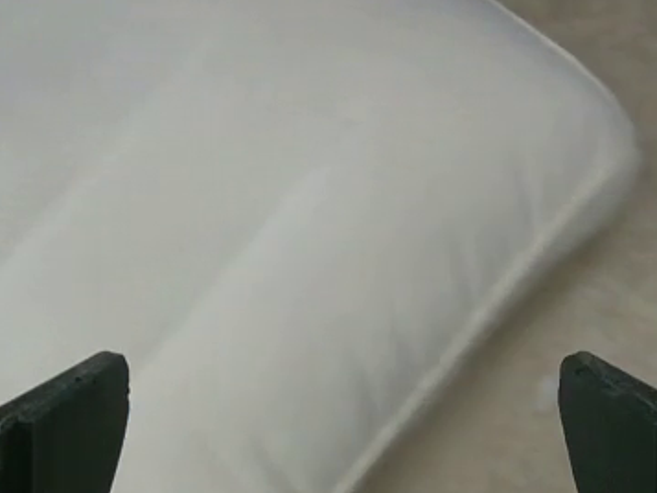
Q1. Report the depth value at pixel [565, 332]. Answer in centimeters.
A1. 32.1cm from the camera.

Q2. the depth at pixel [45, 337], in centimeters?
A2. Maybe 25.6cm.

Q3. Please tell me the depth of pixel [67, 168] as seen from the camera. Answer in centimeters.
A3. About 27.6cm from the camera.

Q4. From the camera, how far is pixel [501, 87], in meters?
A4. Pixel [501, 87] sits about 0.275m away.

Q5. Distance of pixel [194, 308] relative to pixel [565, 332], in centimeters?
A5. They're about 16.9cm apart.

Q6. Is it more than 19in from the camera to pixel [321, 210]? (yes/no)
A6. no

